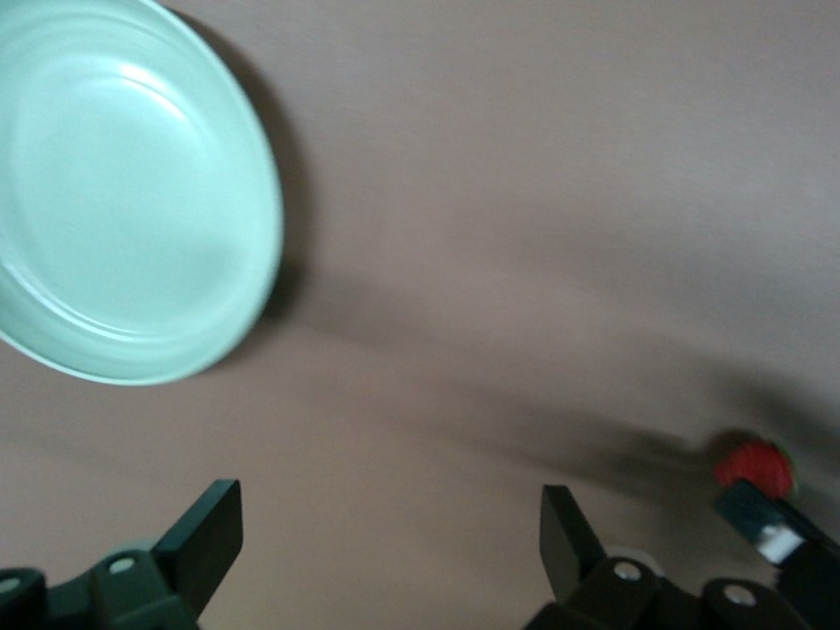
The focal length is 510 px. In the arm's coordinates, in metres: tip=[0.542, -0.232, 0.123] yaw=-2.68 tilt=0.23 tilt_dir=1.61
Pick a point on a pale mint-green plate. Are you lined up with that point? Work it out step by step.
Pale mint-green plate: pixel (141, 219)
Spot straight below the gripper: (426, 365)
Gap right in the picture: about -0.152 m
Gap up in the picture: about 0.083 m
Picture right, in the arm's axes = (cos(yaw), sin(yaw)) = (cos(-2.68), sin(-2.68)) = (-0.895, -0.445)
Picture up, in the arm's axes = (-sin(yaw), cos(yaw)) = (0.445, -0.895)
Move = gap right * picture right + gap up * picture up = -0.152 * (-0.895, -0.445) + 0.083 * (0.445, -0.895) = (0.173, -0.007) m
Goal = tip + move = (0.542, -0.232) + (0.173, -0.007) = (0.715, -0.239) m
Length of the move = sqrt(0.173^2 + (-0.007)^2) = 0.173 m
Lined up (within 0.02 m)? 0.173 >= 0.02, so no
